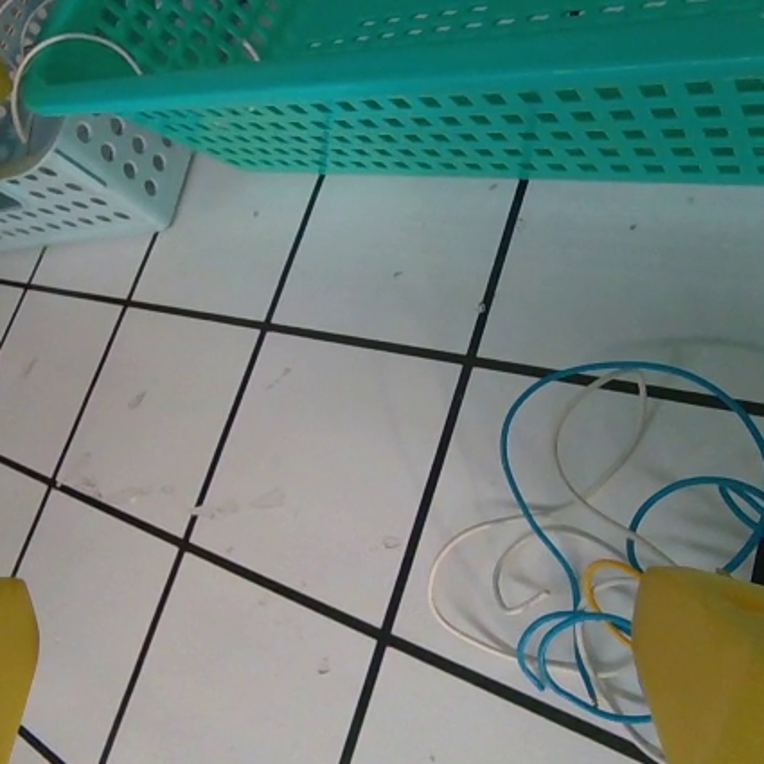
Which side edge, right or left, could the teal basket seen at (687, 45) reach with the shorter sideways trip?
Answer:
right
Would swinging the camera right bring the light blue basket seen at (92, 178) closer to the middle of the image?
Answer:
no
